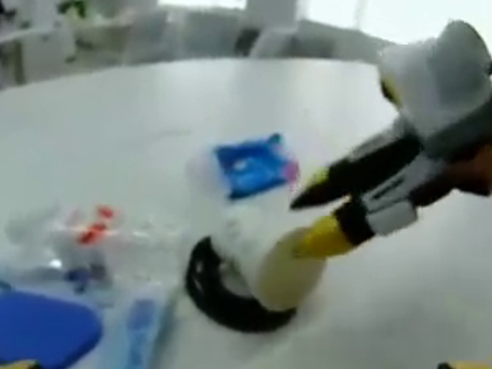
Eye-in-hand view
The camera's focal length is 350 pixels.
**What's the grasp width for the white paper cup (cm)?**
5.3

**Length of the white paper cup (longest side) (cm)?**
9.7

